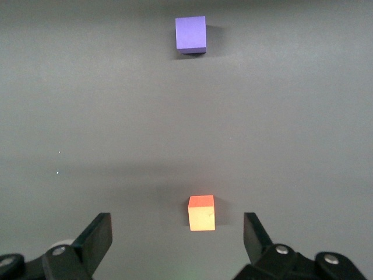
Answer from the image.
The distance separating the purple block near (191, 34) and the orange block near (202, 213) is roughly 397mm.
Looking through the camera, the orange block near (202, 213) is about 534mm away.
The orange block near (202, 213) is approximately 62mm in width.
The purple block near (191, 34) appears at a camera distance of 461mm.
